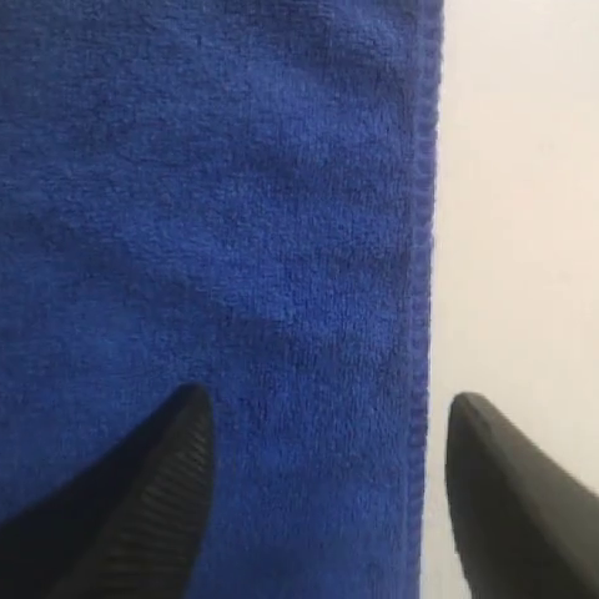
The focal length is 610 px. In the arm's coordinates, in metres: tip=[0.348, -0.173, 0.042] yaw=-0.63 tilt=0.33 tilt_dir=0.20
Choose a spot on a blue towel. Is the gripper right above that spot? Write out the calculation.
Blue towel: pixel (185, 186)
Going straight down, the gripper lands at: (292, 382)
Error right in the picture ≈ -0.027 m
Error up in the picture ≈ 0.050 m
Picture right, in the arm's axes = (cos(yaw), sin(yaw)) = (cos(-0.63), sin(-0.63)) = (0.808, -0.589)
Picture up, in the arm's axes = (-sin(yaw), cos(yaw)) = (0.589, 0.808)
Move = error right × picture right + error up × picture up = -0.027 × (0.808, -0.589) + 0.050 × (0.589, 0.808) = (0.008, 0.056) m
Target = tip + move = (0.348, -0.173) + (0.008, 0.056) = (0.356, -0.117) m
Length of the move = √(0.008² + 0.056²) = 0.057 m
Lined up (within 0.02 m)? 0.057 ≥ 0.02, so no
